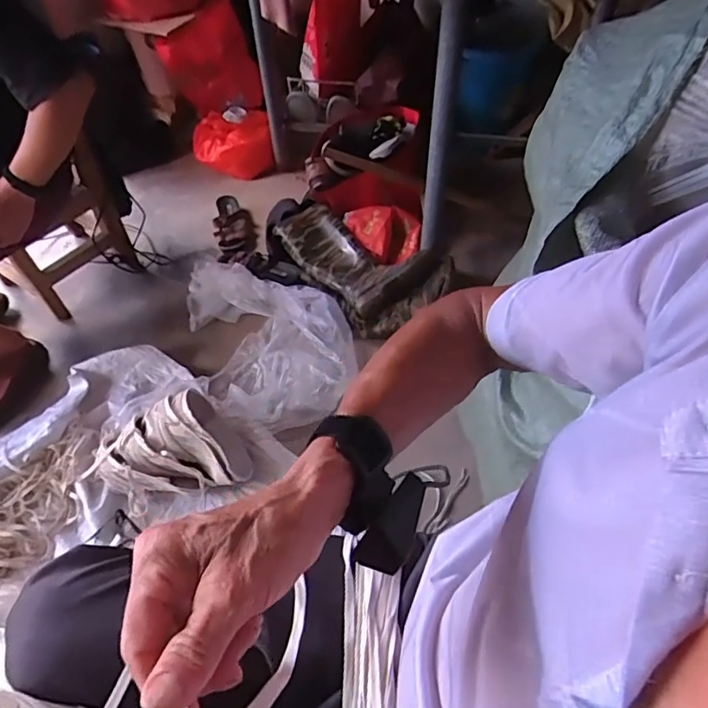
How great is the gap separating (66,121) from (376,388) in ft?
2.849

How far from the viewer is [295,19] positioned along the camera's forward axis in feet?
4.769

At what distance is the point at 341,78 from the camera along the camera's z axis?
1.616 meters

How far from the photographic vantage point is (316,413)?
1.124 metres

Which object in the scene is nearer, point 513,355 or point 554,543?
point 554,543

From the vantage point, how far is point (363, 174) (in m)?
1.462

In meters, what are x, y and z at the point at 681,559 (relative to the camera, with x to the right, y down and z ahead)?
(0.113, 0.071, 0.183)

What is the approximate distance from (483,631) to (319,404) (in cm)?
80.4

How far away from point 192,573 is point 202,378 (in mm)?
980

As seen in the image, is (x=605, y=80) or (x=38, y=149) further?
(x=38, y=149)

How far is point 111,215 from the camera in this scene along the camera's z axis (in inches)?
55.05

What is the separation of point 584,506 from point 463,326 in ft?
0.582

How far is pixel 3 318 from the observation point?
140.2 cm

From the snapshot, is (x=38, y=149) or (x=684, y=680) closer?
(x=684, y=680)

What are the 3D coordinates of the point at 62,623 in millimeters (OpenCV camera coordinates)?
(-234, 216, 427)

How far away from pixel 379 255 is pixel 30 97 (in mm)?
825

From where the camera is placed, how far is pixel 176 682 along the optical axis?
0.780ft

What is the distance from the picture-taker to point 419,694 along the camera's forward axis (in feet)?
1.164

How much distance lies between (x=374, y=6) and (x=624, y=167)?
1.482m

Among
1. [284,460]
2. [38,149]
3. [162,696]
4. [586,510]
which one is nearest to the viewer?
[162,696]

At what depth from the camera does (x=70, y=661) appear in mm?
414

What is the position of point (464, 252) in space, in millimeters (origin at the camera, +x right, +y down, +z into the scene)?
(302, -278, 1459)

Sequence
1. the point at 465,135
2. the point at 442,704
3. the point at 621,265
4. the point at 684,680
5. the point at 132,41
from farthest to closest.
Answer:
the point at 132,41 > the point at 465,135 > the point at 442,704 > the point at 621,265 > the point at 684,680
